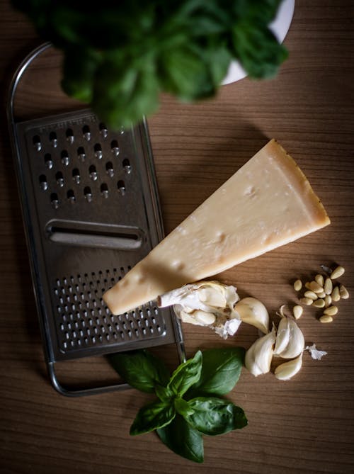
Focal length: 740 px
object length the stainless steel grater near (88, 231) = 9 inches
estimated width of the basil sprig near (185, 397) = 4 inches
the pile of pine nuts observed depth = 20 inches
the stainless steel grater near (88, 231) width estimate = 4 inches
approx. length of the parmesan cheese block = 6 inches
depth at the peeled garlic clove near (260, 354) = 20 inches
